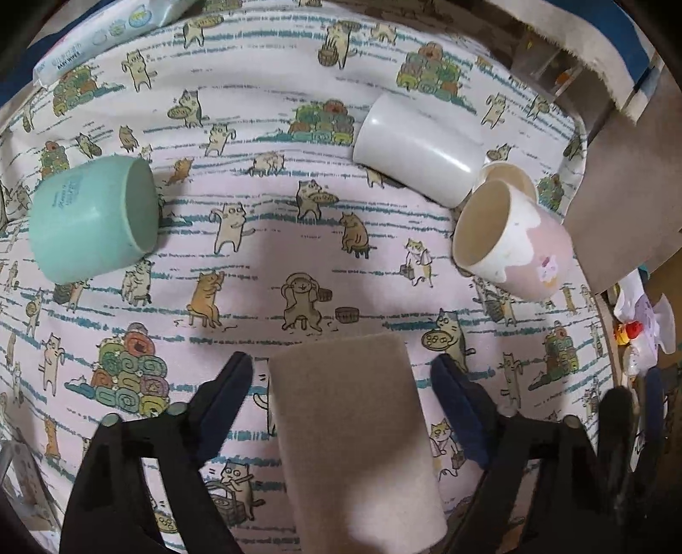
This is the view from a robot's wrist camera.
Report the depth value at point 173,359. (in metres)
0.143 m
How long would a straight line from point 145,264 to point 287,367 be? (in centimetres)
15.9 cm
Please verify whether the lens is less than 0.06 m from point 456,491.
nope
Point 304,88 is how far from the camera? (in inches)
8.0 in
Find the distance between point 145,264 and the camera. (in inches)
6.6 in
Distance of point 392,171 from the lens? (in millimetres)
232 mm
